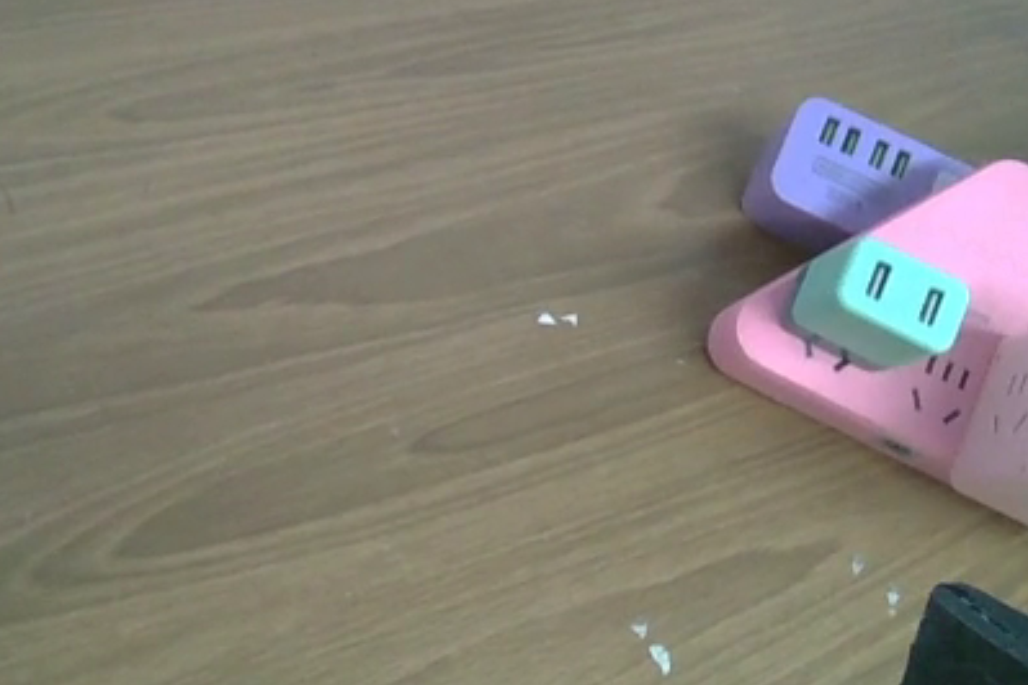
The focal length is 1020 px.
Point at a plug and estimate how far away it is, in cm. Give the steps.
Location: (874, 302)
Edge pixels: (805, 269), (954, 343)
Size in pixels = √((954 − 805)² + (343 − 269)²) = 166 px
Actual size ≈ 5.0 cm
Distance from the camera = focal length × actual size / size in pixels = 1020 × 5.0 / 166 = 30.7 cm
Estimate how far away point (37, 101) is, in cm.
38.0
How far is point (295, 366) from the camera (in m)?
0.342
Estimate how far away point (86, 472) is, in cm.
30.8
